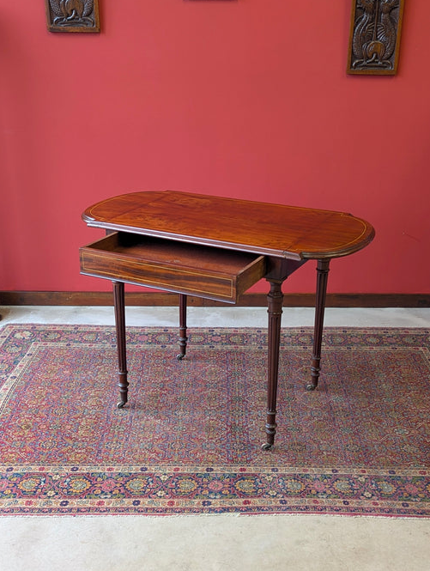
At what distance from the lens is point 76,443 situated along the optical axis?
2427 millimetres

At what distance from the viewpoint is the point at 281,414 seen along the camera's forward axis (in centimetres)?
262

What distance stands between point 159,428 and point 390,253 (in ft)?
5.78

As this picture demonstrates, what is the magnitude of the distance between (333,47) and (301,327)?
1.45 m

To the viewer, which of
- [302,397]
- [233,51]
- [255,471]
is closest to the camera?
[255,471]

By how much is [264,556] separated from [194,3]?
102 inches

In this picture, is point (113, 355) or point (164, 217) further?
point (113, 355)

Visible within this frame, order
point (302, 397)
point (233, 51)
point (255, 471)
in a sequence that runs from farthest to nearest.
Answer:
point (233, 51), point (302, 397), point (255, 471)

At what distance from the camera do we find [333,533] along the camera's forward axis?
2.00 meters

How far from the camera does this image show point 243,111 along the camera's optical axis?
3357 mm

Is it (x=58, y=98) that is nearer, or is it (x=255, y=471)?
(x=255, y=471)

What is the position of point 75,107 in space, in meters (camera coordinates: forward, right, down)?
(3.37, -0.74, -0.94)

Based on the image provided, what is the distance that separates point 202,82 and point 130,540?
2296 millimetres

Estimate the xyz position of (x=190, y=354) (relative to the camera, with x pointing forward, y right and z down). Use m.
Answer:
(3.10, -0.12, 0.33)

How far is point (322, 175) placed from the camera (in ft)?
11.3

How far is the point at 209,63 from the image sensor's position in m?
3.28

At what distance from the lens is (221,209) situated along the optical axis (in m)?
2.60

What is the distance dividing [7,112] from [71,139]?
1.19ft

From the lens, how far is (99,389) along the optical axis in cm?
280

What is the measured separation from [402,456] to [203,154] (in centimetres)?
188

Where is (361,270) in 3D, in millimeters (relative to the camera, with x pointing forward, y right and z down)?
(3616, 833, -83)

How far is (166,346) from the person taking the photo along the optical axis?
3177 millimetres
